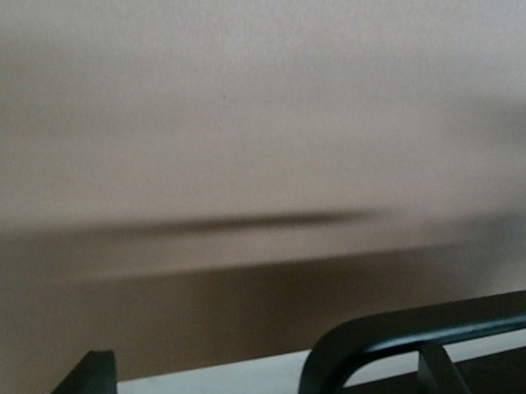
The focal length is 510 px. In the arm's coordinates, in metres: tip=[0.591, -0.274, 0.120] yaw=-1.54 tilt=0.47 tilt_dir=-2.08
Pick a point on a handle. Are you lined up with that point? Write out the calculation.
Handle: pixel (364, 340)
Going straight down, the gripper lands at: (185, 211)
Error right in the picture ≈ 0.023 m
Error up in the picture ≈ 0.012 m, ignoring height (the point only appears below the landing spot because of the viewpoint)
Picture right, in the arm's axes = (cos(yaw), sin(yaw)) = (cos(-1.54), sin(-1.54)) = (0.031, -1.000)
Picture up, in the arm's axes = (-sin(yaw), cos(yaw)) = (1.000, 0.031)
Move = error right * picture right + error up * picture up = 0.023 * (0.031, -1.000) + 0.012 * (1.000, 0.031) = (0.013, -0.023) m
New position = tip + move = (0.591, -0.274) + (0.013, -0.023) = (0.604, -0.297) m
Distance to move = sqrt(0.013^2 + (-0.023)^2) = 0.026 m
Lined up (within 0.02 m)? 0.026 >= 0.02, so no
